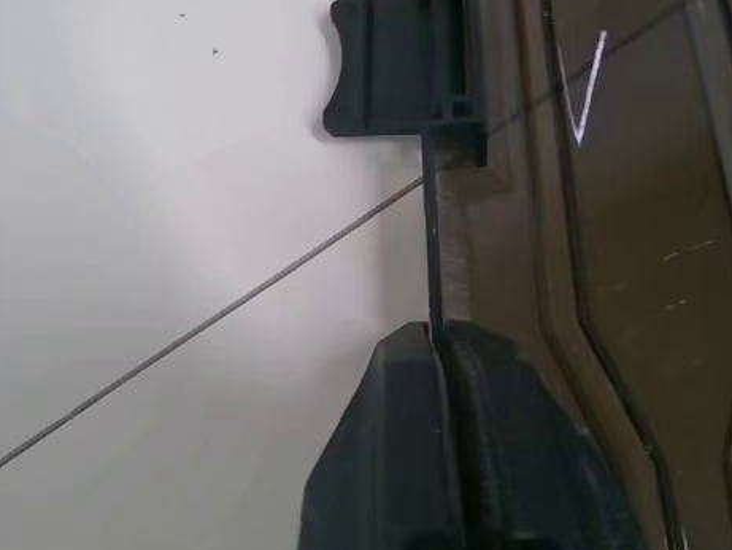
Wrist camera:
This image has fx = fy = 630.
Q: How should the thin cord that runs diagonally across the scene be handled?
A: It should be moved gently and kept clear of the gripper's jaws so that it does not snag.
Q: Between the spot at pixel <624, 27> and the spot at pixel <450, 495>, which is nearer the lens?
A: the spot at pixel <450, 495>
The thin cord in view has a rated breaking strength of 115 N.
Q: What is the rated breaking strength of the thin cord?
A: The rated breaking strength of the thin cord is 115 N.
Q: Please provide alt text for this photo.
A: A gripper's jaws point towards a dark plastic part beside a brown panel, with a thin cord crossing a pale surface.
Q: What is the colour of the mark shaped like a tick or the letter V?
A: White
